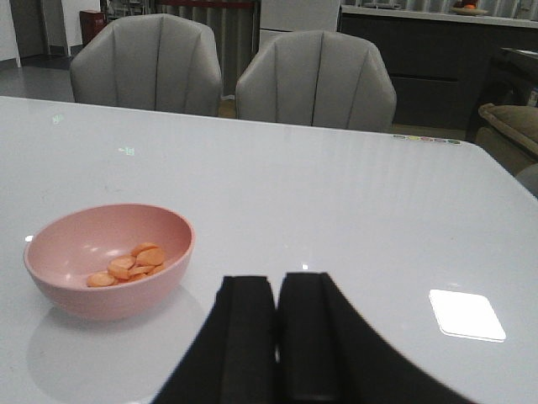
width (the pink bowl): 5 inches
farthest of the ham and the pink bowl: the ham
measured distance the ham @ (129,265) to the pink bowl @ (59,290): 4 inches
